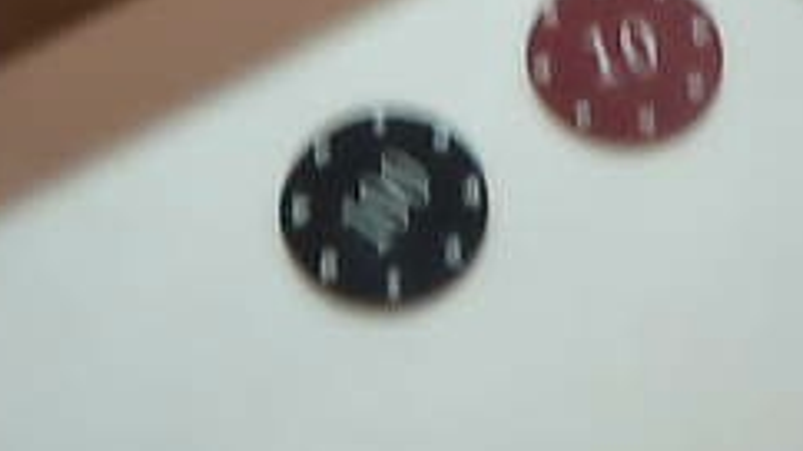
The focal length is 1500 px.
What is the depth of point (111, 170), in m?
0.280
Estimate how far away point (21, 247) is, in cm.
27.3
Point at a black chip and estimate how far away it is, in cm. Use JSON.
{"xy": [386, 190], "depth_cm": 27.8}
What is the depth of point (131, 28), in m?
0.295
